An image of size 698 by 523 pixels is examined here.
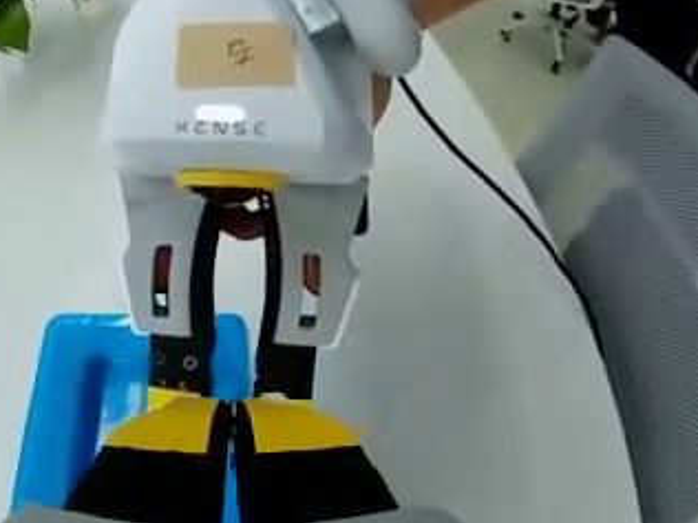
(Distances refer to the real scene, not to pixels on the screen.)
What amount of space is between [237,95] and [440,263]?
289mm

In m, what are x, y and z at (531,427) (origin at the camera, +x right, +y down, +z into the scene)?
(0.128, 0.113, 0.287)

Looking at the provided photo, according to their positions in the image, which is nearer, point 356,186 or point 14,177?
point 356,186

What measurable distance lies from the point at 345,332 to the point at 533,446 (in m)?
0.16

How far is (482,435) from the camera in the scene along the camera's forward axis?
28.2 centimetres

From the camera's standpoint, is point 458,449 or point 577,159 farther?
point 577,159

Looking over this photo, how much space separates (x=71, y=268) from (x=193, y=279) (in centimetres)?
22.7

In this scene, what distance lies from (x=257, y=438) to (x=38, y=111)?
0.53 m

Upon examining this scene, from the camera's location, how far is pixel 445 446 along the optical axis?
0.909 ft

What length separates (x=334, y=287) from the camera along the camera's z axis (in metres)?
0.17

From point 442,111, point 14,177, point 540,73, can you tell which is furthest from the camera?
point 540,73

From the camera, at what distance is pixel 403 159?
0.42 metres

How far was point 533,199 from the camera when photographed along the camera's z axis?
412 millimetres

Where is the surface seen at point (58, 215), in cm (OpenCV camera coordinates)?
(-25.1, -3.5, 34.9)

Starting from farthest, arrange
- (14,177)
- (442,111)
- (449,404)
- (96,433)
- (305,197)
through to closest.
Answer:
(442,111), (14,177), (449,404), (96,433), (305,197)

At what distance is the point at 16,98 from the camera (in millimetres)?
448

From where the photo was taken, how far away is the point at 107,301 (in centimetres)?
30.9

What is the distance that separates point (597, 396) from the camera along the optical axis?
301mm

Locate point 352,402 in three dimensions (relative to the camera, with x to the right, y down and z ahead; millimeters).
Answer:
(5, 89, 289)

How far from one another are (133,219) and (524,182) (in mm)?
381

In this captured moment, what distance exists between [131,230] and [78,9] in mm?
653

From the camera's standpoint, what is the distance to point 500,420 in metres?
0.29

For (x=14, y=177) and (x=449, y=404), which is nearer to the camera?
(x=449, y=404)
